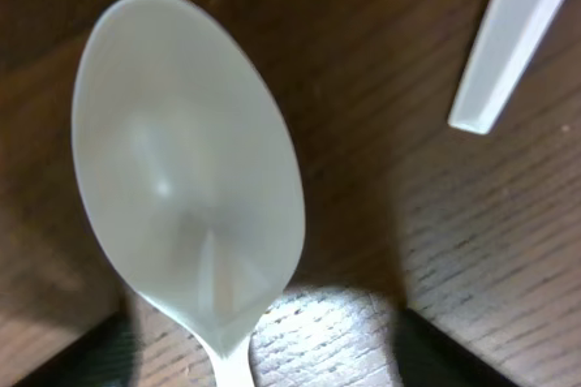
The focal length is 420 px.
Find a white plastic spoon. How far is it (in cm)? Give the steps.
Pixel: (189, 179)
Edges: (101, 242), (299, 176)
Apparent size = √((299 - 101)² + (242 - 176)²) = 209 px
True size ≈ 4.0 cm
Depth = focal length · true size / apparent size = 420 · 4.0 / 209 = 8.0 cm
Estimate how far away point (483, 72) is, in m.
0.07
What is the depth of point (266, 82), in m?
0.07
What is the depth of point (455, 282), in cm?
8.9
